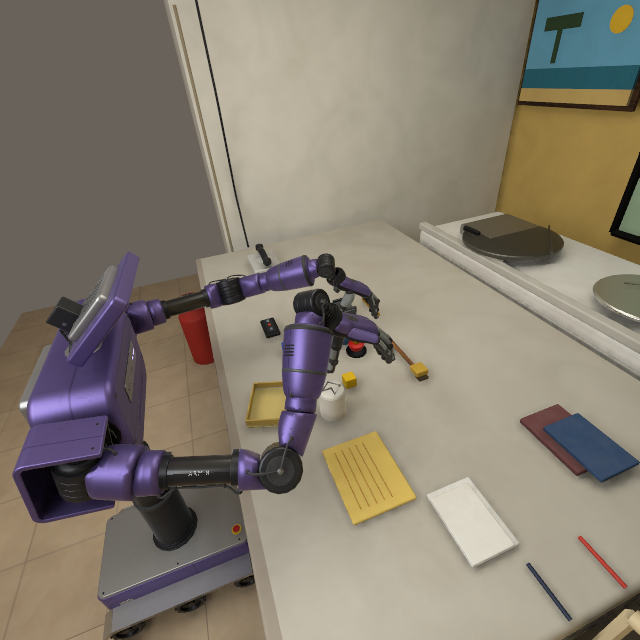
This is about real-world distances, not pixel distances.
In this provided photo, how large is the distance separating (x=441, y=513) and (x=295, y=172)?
2548 mm

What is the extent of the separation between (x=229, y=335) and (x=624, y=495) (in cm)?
170.8

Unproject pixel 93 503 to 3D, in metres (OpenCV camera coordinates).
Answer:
(-0.593, 0.481, 0.951)

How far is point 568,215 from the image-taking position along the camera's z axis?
3048mm

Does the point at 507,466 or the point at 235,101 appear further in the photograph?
the point at 235,101

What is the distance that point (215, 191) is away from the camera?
8.964 ft

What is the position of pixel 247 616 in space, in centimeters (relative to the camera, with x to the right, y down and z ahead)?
(-33.2, 135.7, 166.3)

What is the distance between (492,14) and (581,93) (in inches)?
35.88

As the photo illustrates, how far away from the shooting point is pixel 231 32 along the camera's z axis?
2.283m

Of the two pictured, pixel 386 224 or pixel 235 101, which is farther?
pixel 386 224

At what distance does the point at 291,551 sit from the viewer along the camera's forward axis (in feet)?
3.448

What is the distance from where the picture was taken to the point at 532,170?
3.256m

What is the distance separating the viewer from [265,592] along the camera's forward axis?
3.193ft

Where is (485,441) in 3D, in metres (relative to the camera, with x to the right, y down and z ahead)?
(0.590, 0.433, 1.294)

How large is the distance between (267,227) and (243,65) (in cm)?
110.3

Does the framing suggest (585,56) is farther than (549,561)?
Yes

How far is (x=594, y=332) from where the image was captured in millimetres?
1628

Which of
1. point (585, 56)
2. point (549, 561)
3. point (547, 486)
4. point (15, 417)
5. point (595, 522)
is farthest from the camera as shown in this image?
point (15, 417)

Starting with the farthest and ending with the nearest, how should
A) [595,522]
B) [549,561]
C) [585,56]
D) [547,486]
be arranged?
[585,56] → [547,486] → [595,522] → [549,561]

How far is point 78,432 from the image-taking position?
0.895m

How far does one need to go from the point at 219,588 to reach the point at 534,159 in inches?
151.82

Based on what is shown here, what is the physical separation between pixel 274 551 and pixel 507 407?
98.8 cm

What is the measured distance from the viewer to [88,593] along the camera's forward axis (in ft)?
5.877
